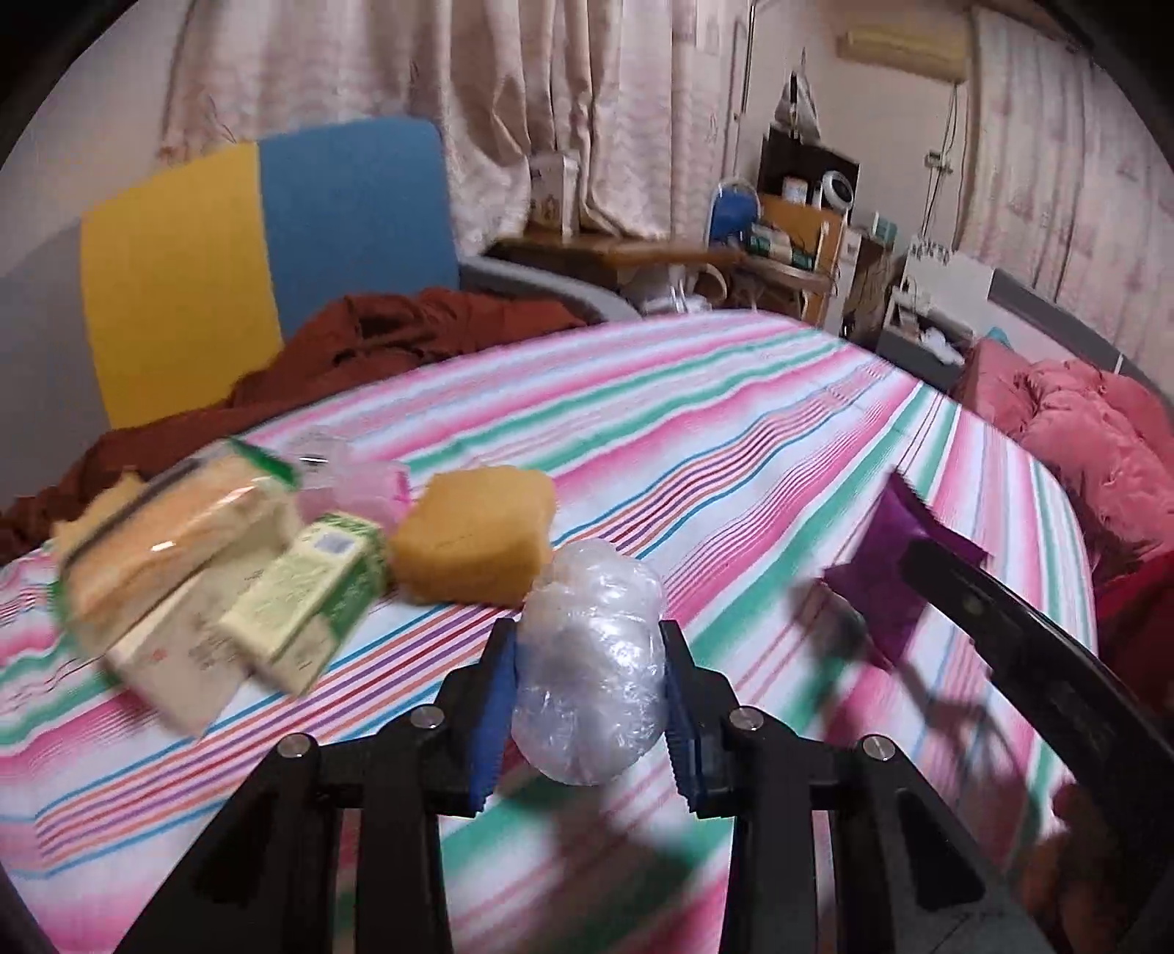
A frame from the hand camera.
Prompt: Identify the yellow plush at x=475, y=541 and give its position relative to the camera as x, y, z in cm, using the axes x right, y down, z forward.
Response: -3.9, 1.0, 15.9

